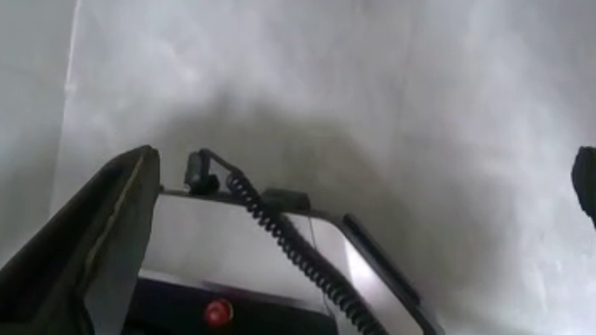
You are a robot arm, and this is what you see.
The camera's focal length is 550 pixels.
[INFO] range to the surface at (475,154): 28.7in.
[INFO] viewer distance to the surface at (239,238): 22.4in.
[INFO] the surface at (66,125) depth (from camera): 36.3in.
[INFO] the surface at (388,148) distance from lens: 30.2in.
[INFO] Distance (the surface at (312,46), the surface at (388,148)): 7.4in.
